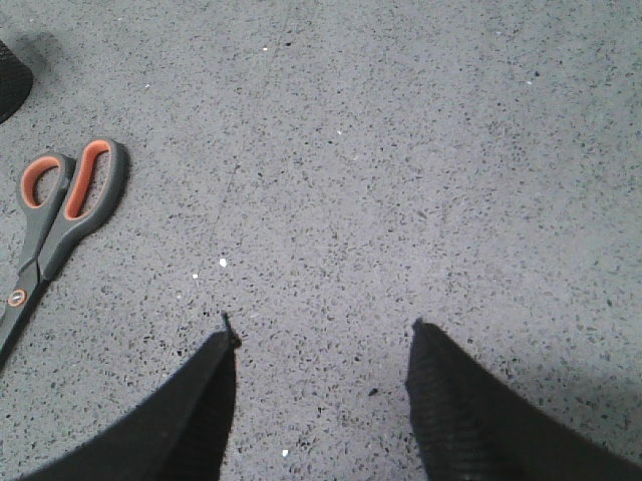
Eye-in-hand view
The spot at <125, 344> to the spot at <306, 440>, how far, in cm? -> About 11.6 centimeters.
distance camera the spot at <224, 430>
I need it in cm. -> Estimated at 10.0 centimeters.
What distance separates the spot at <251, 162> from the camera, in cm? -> It's 32.0 centimeters away.
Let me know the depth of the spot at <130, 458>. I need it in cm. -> Depth: 6.6 centimeters.
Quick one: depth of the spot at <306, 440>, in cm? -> Somewhere near 23.1 centimeters.
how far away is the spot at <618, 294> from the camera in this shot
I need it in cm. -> The camera is 23.5 centimeters from the spot at <618, 294>.
